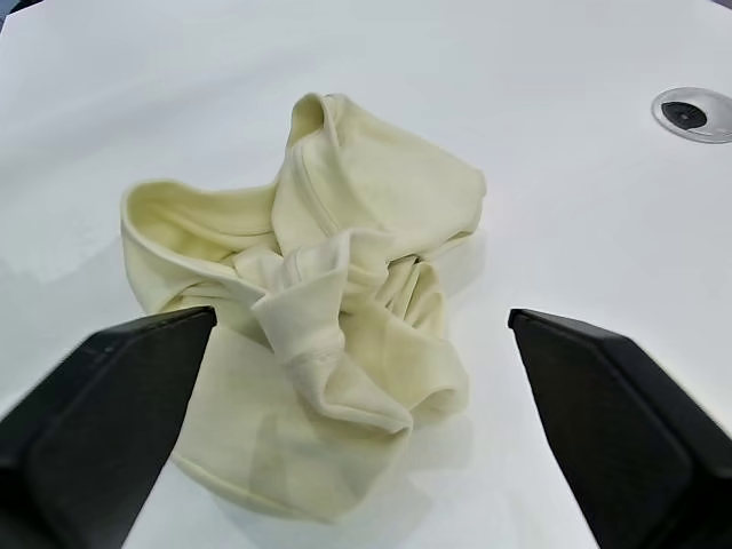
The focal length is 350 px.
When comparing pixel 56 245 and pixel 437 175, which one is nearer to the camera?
pixel 437 175

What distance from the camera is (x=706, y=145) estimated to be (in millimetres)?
225

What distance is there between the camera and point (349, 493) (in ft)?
0.469

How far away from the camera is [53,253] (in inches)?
9.35

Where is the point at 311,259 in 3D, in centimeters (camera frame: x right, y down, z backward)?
(-1.9, -1.2, -12.1)

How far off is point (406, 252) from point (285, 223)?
0.062 m

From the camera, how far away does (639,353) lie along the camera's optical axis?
63 mm

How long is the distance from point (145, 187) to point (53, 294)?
128 millimetres

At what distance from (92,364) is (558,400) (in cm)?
9.4

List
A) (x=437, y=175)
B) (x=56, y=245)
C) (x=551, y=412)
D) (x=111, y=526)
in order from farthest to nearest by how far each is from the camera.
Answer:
1. (x=56, y=245)
2. (x=437, y=175)
3. (x=551, y=412)
4. (x=111, y=526)

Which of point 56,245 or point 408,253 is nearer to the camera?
point 408,253

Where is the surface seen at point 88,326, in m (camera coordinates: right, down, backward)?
(-0.167, 0.020, -0.209)

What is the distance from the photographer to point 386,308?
0.151 m

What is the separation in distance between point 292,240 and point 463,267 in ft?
0.322

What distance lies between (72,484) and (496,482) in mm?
149

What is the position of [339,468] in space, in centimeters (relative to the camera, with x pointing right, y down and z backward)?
(-1.1, 7.2, -14.2)

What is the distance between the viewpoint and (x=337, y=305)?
11.2cm

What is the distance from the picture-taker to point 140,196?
159 millimetres

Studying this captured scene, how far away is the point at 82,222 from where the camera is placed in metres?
0.248

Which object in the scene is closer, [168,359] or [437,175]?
[168,359]

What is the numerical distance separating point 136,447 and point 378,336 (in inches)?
3.66

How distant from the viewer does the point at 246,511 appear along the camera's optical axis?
0.148m

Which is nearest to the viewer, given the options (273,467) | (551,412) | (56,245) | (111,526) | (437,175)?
(111,526)
